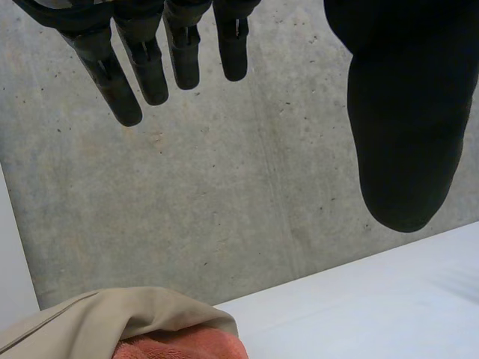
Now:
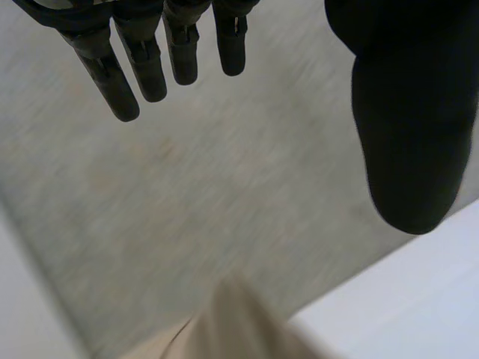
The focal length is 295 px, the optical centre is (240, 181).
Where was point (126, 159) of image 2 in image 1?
[119, 138]
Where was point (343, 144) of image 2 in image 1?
[301, 175]
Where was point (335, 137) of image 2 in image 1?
[296, 168]
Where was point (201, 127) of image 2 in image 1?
[190, 129]
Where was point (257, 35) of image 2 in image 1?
[256, 67]
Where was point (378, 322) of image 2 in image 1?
[284, 319]
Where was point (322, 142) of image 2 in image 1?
[285, 169]
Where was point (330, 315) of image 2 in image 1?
[251, 308]
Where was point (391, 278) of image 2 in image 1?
[306, 291]
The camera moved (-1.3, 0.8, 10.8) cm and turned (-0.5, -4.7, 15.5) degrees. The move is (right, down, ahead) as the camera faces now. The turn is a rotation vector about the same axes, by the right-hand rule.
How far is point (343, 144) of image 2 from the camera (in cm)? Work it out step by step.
Same point in image 1: (301, 175)
Lens distortion: small
Without the rotation = (301, 175) rotated by (0.5, 4.7, -15.5) degrees = (322, 153)
Parallax in x = 322 − 343 = -21 px
Pixels from centre = 322 − 240 = 82 px
Depth = (focal length × move right − pixels from centre × move ahead) ÷ parallax = (295 × (-1.3) − 82 × 10.8) ÷ (-21) = (-383.5 − 885.6) ÷ (-21) = -1269.1 ÷ (-21) = 60.4 cm
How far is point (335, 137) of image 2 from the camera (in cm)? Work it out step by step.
Same point in image 1: (296, 168)
Lens distortion: small
Without the rotation = (296, 168) rotated by (0.5, 4.7, -15.5) degrees = (315, 147)
Parallax in x = 315 − 335 = -20 px
Pixels from centre = 315 − 240 = 75 px
Depth = (focal length × move right − pixels from centre × move ahead) ÷ parallax = (295 × (-1.3) − 75 × 10.8) ÷ (-20) = (-383.5 − 810) ÷ (-20) = -1193.5 ÷ (-20) = 59.7 cm
